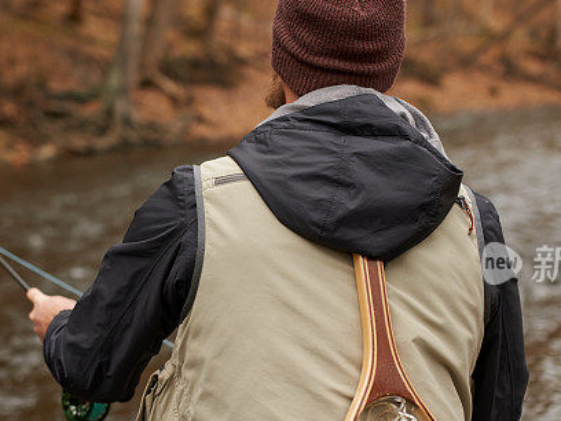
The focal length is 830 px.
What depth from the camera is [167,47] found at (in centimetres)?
2354

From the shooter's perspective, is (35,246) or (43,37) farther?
(43,37)

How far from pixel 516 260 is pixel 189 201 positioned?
32.1 inches

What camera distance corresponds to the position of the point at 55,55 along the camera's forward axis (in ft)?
71.1

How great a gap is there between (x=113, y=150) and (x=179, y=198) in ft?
53.2

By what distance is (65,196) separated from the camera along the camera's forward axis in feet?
40.9

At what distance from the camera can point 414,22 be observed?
37.0 m

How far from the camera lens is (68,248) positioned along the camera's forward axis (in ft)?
30.3

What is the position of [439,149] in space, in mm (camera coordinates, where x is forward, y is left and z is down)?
(1717, -323, -123)

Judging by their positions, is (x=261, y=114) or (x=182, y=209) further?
(x=261, y=114)

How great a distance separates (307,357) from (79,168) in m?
14.4

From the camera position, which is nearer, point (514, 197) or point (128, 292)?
point (128, 292)

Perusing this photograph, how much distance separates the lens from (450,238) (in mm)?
1699

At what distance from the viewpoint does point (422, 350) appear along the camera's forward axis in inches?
65.1

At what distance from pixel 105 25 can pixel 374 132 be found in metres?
26.3

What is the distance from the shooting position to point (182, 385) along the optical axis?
5.54ft

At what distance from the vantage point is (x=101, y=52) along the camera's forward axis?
22917 mm

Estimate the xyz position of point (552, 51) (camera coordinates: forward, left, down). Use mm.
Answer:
(38036, -12064, -7029)

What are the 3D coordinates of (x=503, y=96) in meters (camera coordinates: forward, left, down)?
(30.19, -7.93, -4.00)

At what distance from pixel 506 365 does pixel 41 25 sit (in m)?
23.8

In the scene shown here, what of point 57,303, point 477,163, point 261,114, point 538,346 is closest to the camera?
point 57,303

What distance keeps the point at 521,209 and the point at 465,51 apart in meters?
25.6

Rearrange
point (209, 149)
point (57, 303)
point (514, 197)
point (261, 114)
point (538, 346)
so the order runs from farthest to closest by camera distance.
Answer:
point (261, 114)
point (209, 149)
point (514, 197)
point (538, 346)
point (57, 303)
